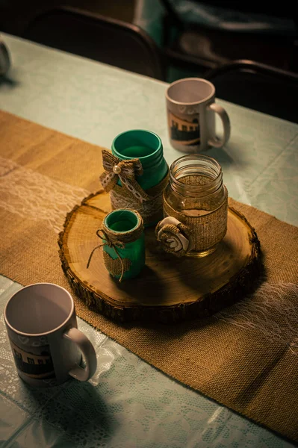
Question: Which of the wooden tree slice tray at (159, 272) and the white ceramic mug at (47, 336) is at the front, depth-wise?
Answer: The white ceramic mug is the nearer one.

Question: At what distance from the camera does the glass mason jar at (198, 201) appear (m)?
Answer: Looks like 1.091 m.

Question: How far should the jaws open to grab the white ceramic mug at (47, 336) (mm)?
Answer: It measures about 84 mm.

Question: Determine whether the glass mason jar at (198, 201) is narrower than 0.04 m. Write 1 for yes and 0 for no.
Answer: 0

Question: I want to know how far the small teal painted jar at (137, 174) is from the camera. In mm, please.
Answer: Maybe 1080 mm.

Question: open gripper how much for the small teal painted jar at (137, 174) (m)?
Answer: Around 0.093 m, I'd say.

